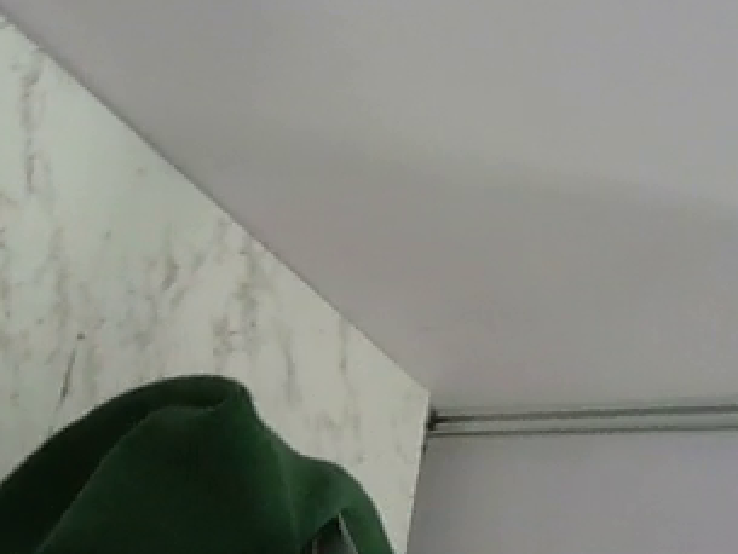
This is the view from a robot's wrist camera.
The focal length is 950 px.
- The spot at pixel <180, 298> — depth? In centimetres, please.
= 77.1
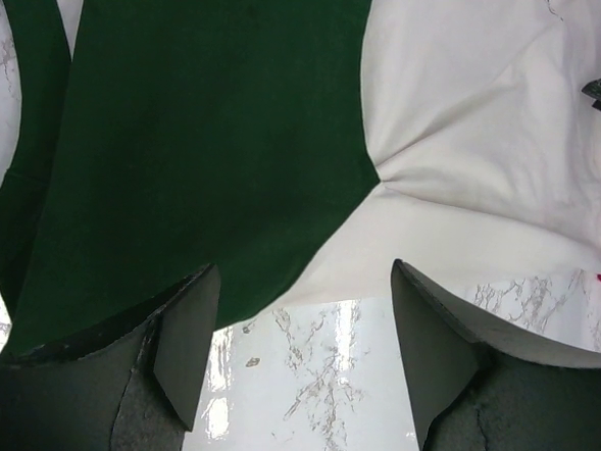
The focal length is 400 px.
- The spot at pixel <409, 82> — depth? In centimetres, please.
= 34.4
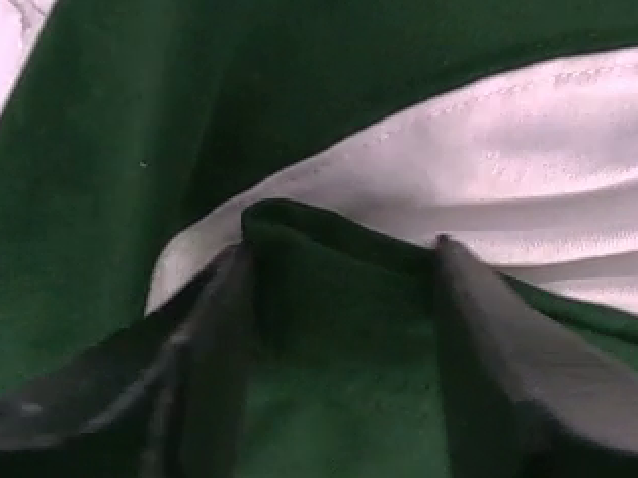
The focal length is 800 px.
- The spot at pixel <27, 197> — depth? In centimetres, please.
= 13.5
